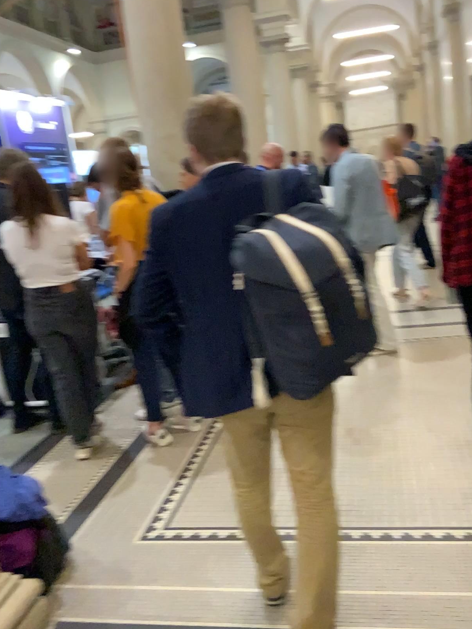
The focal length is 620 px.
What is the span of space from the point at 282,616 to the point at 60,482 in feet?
5.40

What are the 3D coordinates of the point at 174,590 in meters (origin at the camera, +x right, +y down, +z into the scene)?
(-0.23, 1.04, 2.34)

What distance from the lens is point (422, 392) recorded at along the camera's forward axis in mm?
3963

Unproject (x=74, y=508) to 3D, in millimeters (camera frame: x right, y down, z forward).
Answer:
(-783, 943, 3038)

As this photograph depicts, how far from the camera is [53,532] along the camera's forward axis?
8.31 ft

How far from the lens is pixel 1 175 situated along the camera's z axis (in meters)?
3.68

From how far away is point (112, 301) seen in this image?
12.1 ft

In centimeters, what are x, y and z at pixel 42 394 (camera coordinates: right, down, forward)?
(-130, 54, 421)

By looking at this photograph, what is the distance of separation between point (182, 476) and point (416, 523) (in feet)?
4.07

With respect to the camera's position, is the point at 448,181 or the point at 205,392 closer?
the point at 205,392

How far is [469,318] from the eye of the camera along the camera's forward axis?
9.59 feet

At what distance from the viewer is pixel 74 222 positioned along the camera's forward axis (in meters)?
3.46

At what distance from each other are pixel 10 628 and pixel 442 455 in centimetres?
207

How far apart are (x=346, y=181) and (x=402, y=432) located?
194 centimetres

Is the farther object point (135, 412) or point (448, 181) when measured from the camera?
point (135, 412)

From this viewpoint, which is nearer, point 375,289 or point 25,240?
point 25,240

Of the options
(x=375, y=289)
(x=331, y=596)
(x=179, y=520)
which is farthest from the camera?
(x=375, y=289)

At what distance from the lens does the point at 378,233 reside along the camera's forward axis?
465 cm

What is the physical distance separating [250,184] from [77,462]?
7.85ft

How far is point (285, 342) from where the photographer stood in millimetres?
1601

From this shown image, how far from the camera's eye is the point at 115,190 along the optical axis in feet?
12.7

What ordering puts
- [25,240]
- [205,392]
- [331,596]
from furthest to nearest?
1. [25,240]
2. [331,596]
3. [205,392]

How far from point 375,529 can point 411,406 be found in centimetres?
134
